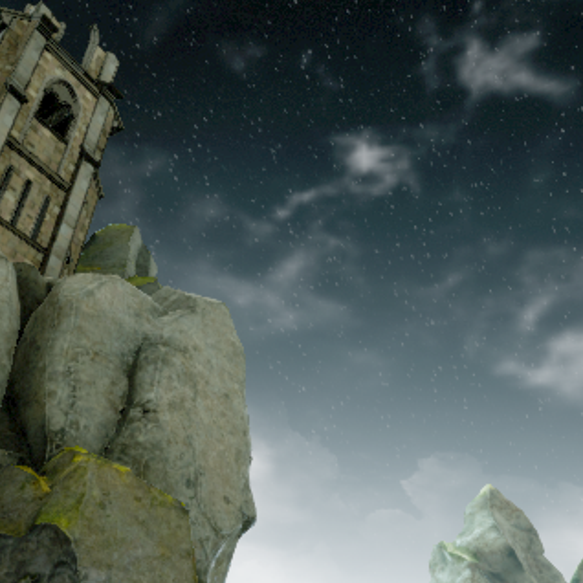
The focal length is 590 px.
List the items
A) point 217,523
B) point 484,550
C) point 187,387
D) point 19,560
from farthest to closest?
point 484,550 > point 187,387 > point 217,523 > point 19,560

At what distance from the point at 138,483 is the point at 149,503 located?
57 centimetres

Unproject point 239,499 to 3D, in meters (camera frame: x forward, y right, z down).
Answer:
(18.84, -1.82, 6.90)

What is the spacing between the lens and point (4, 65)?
79.6 ft

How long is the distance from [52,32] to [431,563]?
5816 centimetres

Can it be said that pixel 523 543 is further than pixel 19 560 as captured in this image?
Yes

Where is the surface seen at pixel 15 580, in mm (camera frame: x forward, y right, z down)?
(10221, -5347, 5619)

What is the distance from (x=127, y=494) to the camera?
40.7ft

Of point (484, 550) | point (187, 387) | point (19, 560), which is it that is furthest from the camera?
point (484, 550)

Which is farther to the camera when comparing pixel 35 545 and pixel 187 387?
pixel 187 387

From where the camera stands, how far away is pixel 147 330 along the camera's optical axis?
1909 centimetres

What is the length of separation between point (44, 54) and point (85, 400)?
17.7 m

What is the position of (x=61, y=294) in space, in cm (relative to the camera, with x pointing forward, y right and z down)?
(1710, -714, 11)

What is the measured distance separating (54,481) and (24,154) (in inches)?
620

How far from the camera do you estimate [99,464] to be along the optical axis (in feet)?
41.5

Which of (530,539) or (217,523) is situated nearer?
(217,523)

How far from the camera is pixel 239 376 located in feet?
71.5

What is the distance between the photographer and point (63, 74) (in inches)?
1042

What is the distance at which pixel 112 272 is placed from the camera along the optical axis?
86.1 ft

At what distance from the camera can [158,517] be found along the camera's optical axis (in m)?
12.5

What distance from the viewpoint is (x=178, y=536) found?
1246 cm

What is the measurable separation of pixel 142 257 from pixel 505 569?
46.3 meters

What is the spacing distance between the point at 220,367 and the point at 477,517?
1968 inches
